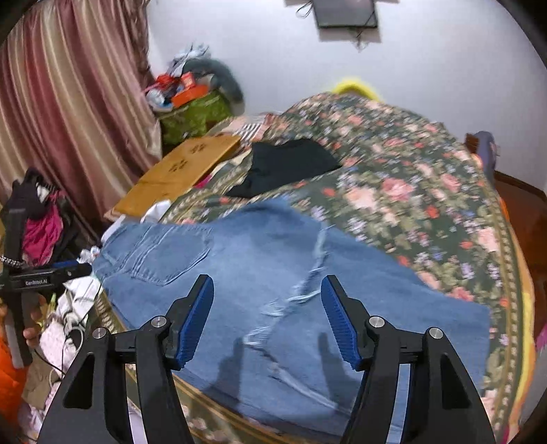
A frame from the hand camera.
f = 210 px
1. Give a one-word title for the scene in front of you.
Laundry
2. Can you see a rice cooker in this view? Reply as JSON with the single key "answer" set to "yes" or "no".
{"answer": "no"}
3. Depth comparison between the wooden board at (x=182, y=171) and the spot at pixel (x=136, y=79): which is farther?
I think the spot at pixel (x=136, y=79).
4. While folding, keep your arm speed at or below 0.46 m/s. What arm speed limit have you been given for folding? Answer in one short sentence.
My arm speed limit is 0.46 m/s.
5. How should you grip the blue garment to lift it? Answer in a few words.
Pinch a fabric edge firmly
